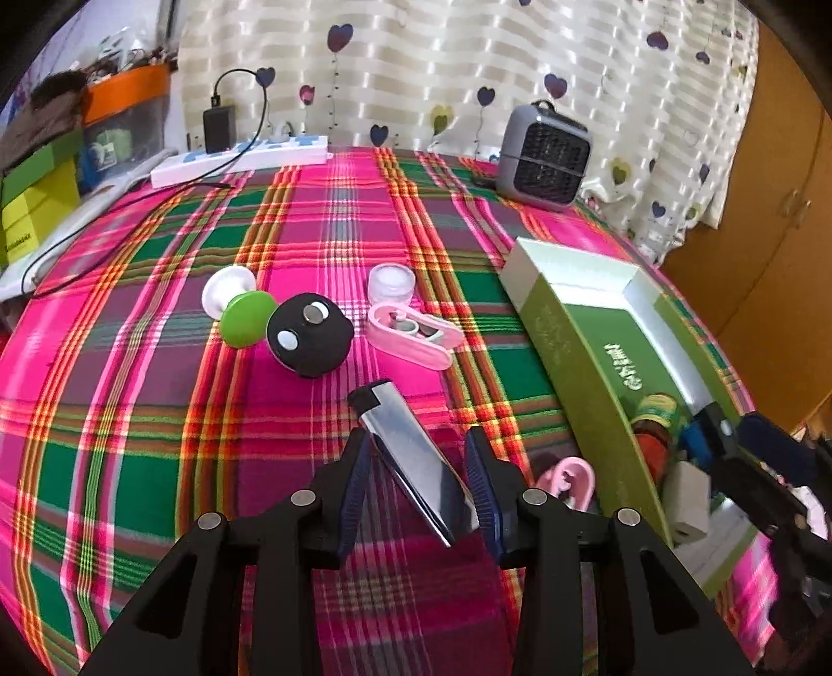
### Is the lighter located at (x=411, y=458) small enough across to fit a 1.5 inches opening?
Yep

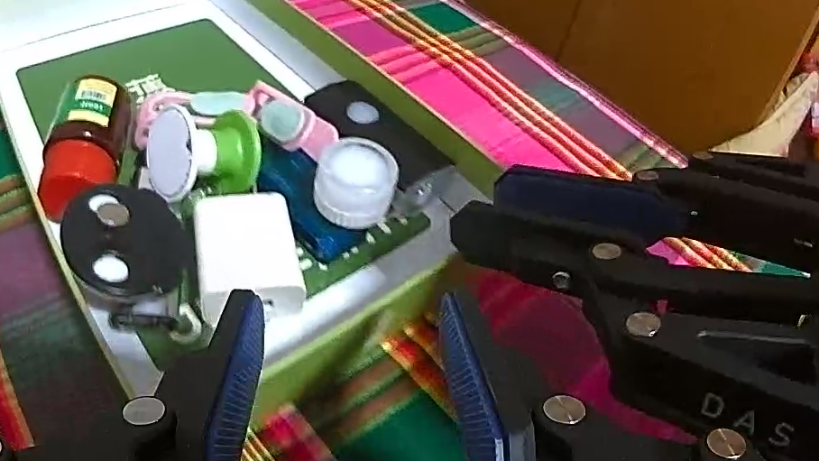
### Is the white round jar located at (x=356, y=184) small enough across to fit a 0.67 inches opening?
Nope

